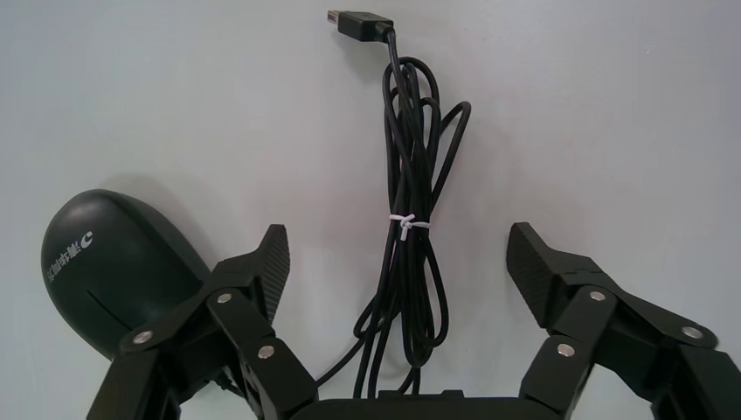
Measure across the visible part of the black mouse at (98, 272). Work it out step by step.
Real size ≈ 6.5 cm
Opposite edges: (55, 306), (167, 220)
Size in pixels = √((167 − 55)² + (306 − 220)²) = 141 px
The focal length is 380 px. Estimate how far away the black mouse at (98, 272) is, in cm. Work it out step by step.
Depth = focal length × real size ÷ size in pixels = 380 × 6.5 ÷ 141 = 17.5 cm
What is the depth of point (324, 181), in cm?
17.7
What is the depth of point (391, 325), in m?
0.17
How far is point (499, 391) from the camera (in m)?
0.17
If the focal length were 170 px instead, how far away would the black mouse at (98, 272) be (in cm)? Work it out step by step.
Depth = focal length × real size ÷ size in pixels = 170 × 6.5 ÷ 141 = 7.8 cm
